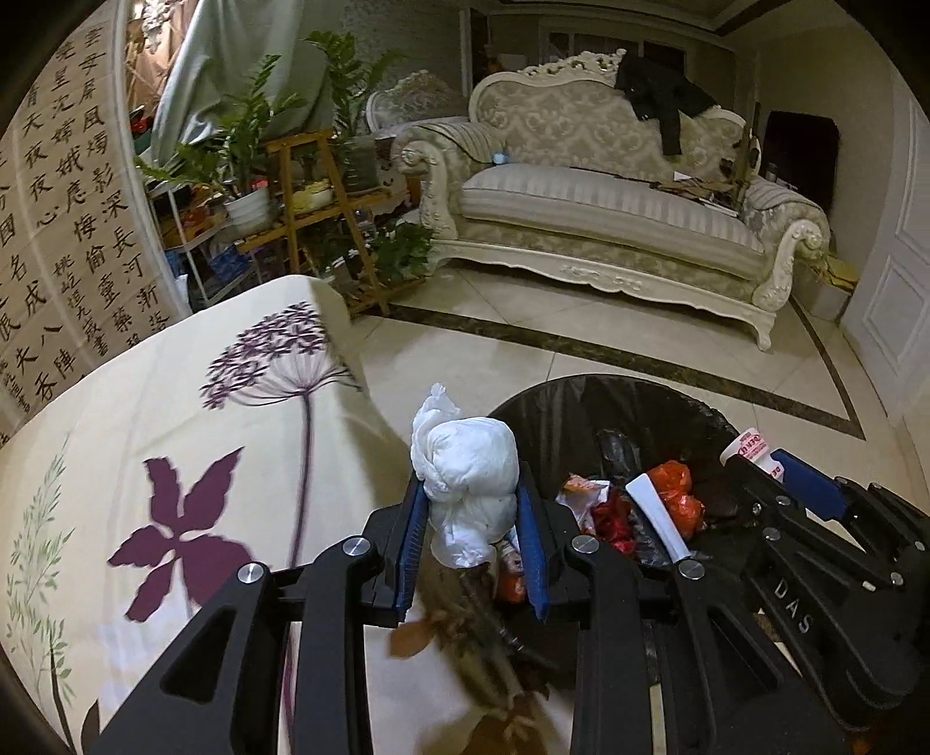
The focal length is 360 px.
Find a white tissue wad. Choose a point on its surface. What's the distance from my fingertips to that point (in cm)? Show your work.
Where the fingertips would meet: pixel (468, 483), depth: about 13.1 cm
White tissue wad: pixel (466, 465), depth: about 10.3 cm
Ahead = object depth - fingertip depth = 10.3 - 13.1 = -2.8 cm
Right of the fingertips: about -0.1 cm
Down from the fingertips: about -1.3 cm
Total distance = sqrt(ahead^2 + right^2 + down^2) = sqrt((-2.8)^2 + (-0.1)^2 + (-1.3)^2) = 3.1 cm
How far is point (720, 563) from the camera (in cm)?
21.4
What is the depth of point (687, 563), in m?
0.06
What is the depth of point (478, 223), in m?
1.35
